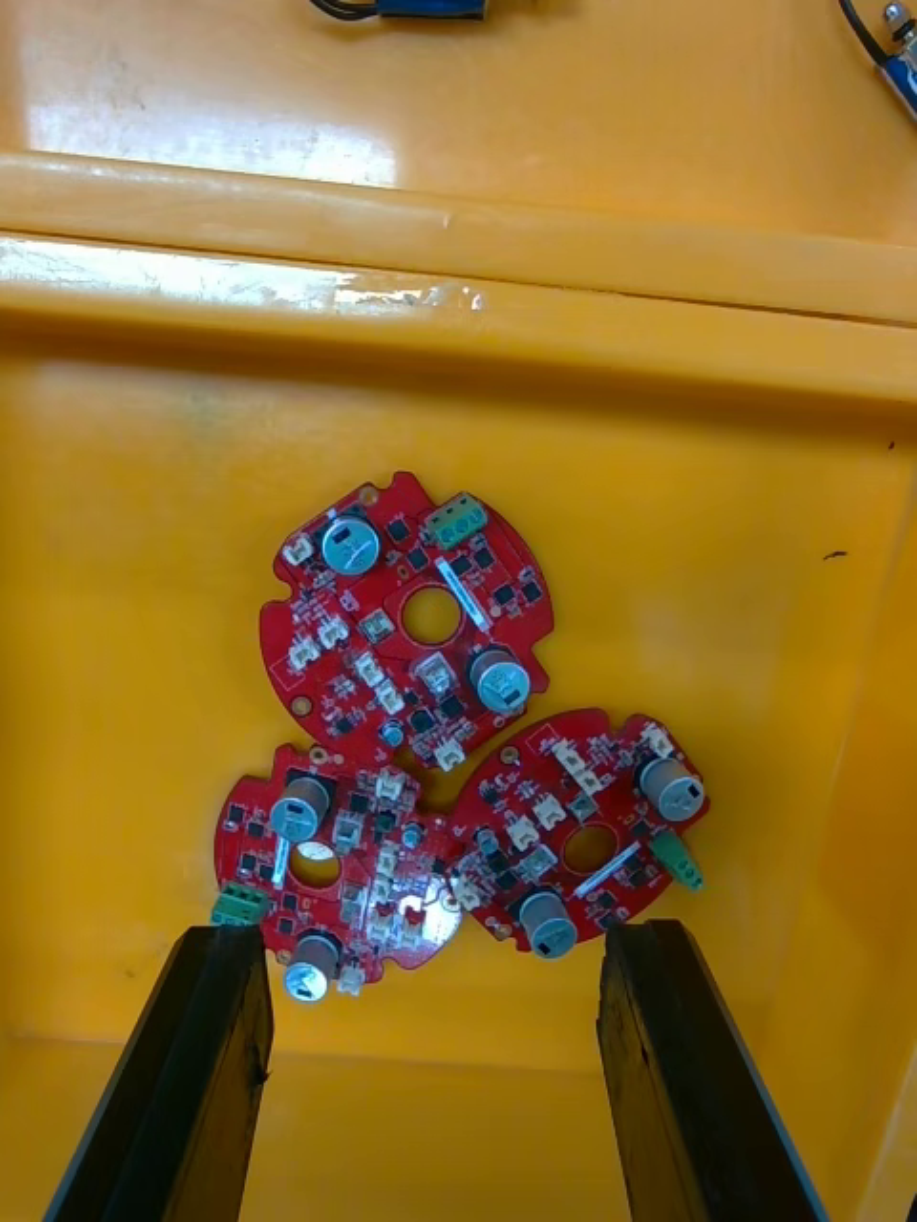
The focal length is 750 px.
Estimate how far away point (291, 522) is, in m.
0.236
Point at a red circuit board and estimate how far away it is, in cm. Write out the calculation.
Position in the image: (314, 652)
Edges: (293, 712), (519, 536)
Size in the image = √((519 - 293)² + (712 - 536)²) = 286 px
True size ≈ 9.1 cm
Depth = focal length · true size / size in the image = 750 · 9.1 / 286 = 23.9 cm
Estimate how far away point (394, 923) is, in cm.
26.5
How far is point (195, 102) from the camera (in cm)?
20.3
